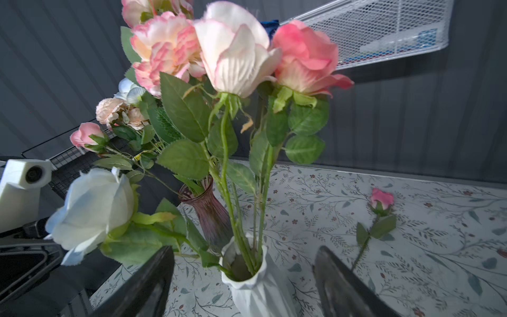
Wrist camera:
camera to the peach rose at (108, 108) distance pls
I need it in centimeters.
The depth is 40.1 centimeters.

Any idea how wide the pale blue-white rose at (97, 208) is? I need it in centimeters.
I'd put it at 4.4 centimeters.

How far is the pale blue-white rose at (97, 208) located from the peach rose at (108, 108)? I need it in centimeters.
Looks like 34.8 centimeters.

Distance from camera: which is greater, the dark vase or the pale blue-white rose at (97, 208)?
I think the dark vase.

